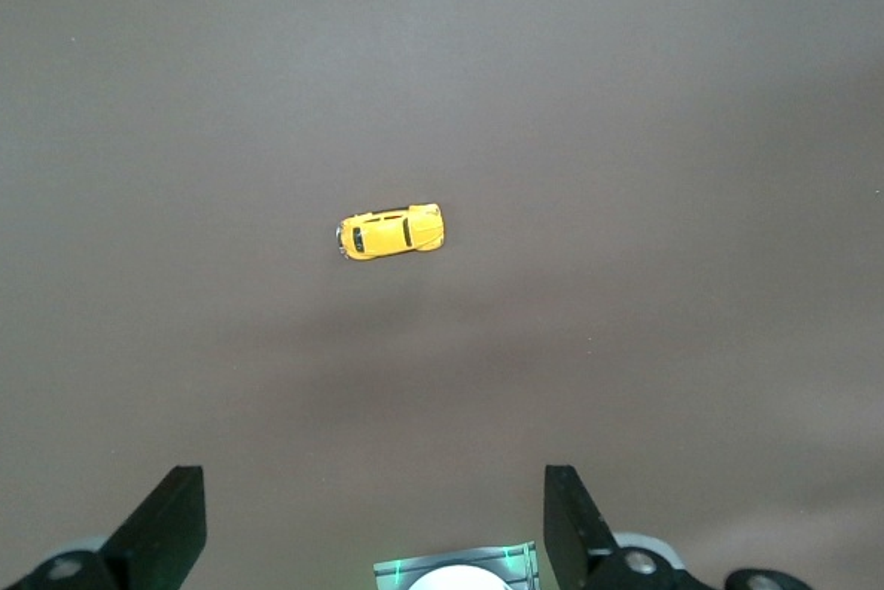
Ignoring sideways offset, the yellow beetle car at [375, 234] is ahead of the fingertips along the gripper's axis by 16.5 in.
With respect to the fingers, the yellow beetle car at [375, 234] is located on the left.
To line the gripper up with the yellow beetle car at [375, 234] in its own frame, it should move 1.1 in left and 1.9 in up.
